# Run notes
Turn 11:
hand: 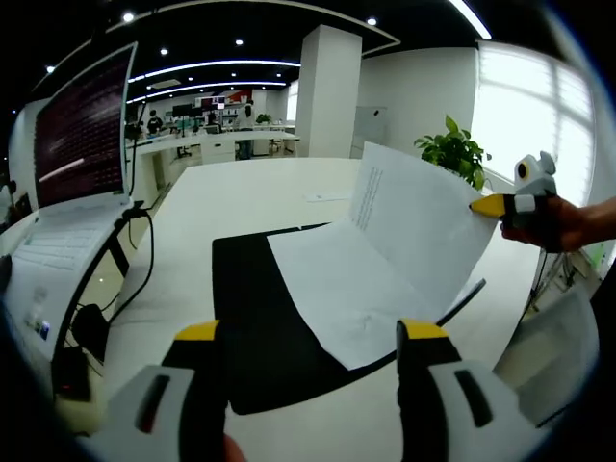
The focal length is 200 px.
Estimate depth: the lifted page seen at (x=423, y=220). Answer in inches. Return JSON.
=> {"value_in": 10.5}
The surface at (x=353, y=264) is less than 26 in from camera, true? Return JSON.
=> {"value": true}
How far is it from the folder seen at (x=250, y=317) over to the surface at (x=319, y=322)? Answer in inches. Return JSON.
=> {"value_in": 3.5}
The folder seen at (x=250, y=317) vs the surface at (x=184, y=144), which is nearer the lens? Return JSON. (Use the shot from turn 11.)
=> {"value": "folder seen at (x=250, y=317)"}
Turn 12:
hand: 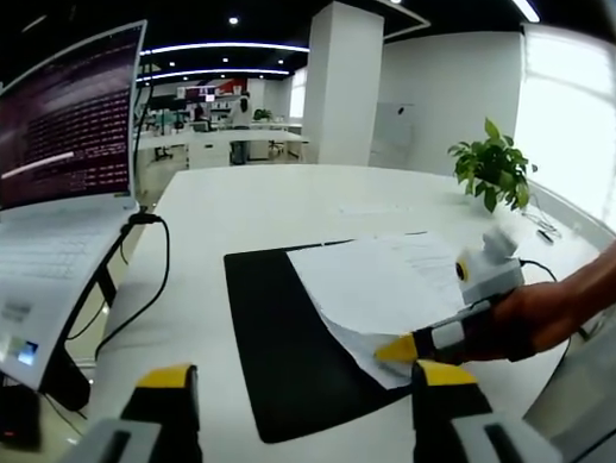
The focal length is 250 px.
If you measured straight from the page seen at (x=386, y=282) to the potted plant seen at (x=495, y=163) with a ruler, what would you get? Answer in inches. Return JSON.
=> {"value_in": 32.1}
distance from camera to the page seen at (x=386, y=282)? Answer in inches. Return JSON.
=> {"value_in": 14.9}
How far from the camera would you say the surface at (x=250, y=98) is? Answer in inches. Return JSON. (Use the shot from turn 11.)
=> {"value_in": 230.2}
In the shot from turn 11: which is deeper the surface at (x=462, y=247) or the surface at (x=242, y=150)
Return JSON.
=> {"value": "surface at (x=242, y=150)"}
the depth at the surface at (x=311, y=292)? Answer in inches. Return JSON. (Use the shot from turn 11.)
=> {"value_in": 11.1}
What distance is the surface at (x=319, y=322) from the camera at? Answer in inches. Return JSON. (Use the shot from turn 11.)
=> {"value_in": 9.4}
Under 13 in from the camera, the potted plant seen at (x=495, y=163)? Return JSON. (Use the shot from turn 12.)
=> {"value": false}
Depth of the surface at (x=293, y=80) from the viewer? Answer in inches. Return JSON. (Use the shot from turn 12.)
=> {"value_in": 249.6}
